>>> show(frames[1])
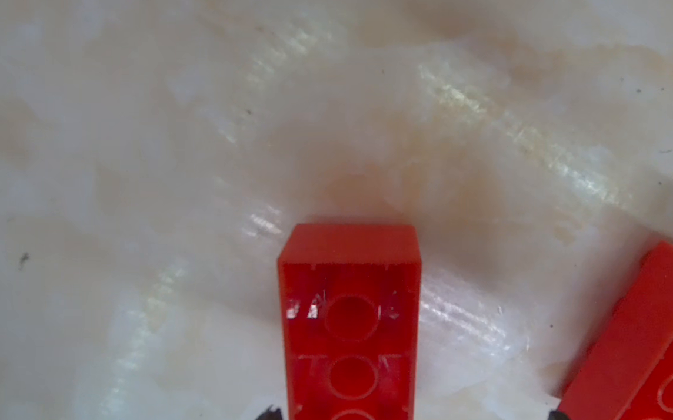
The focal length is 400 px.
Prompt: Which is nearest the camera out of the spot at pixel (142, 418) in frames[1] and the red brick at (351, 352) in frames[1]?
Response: the red brick at (351, 352) in frames[1]

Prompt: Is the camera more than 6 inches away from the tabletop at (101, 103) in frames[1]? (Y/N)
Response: N

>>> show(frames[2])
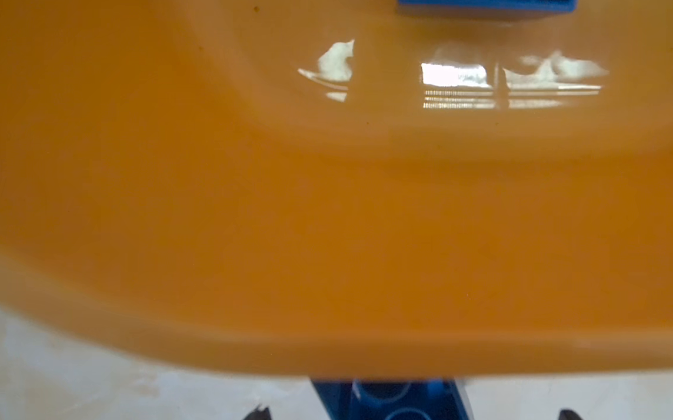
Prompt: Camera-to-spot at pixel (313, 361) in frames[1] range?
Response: around 3.9 inches

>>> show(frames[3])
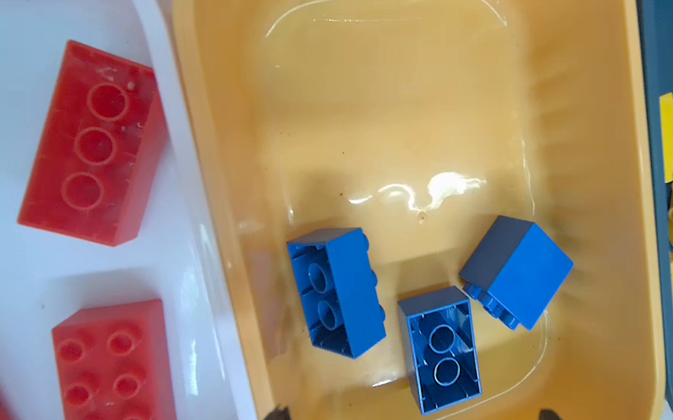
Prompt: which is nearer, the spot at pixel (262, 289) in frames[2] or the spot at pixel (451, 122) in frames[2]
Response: the spot at pixel (262, 289) in frames[2]

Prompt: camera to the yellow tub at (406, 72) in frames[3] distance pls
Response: around 7.5 inches

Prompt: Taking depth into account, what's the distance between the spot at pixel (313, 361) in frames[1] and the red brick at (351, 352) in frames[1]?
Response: around 0.4 inches

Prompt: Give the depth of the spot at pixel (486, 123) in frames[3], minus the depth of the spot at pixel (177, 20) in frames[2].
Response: 4.2 inches

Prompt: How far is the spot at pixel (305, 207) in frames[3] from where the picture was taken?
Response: around 7.6 inches

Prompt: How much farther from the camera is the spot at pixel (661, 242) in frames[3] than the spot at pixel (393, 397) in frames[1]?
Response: 1.6 inches

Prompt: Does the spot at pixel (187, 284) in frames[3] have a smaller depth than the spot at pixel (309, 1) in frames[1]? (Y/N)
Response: N

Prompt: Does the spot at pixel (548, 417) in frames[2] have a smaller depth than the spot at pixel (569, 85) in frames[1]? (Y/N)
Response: N

